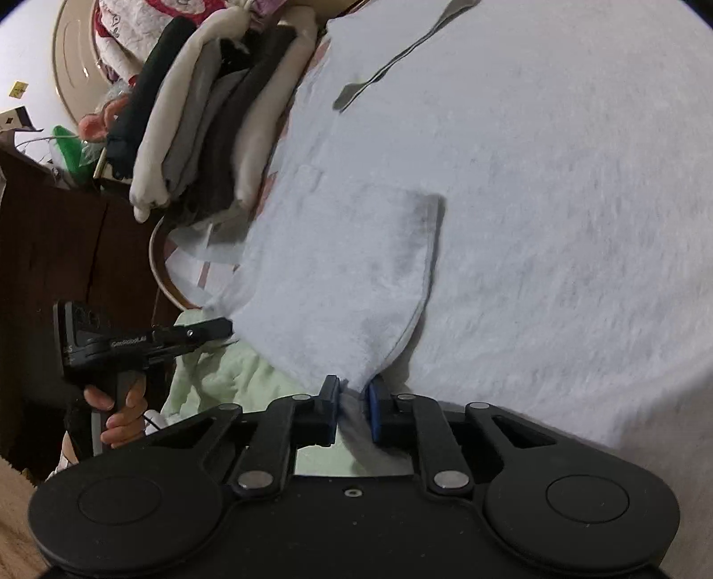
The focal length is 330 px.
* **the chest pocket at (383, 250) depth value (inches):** 7.0
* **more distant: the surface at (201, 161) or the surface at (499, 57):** surface at (201, 161)
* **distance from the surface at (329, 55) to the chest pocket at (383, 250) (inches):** 14.7
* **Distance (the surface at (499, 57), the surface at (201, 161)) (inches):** 15.4
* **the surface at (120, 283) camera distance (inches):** 26.1
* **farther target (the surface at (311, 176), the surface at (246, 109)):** surface at (246, 109)
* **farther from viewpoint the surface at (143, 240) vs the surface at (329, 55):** surface at (143, 240)
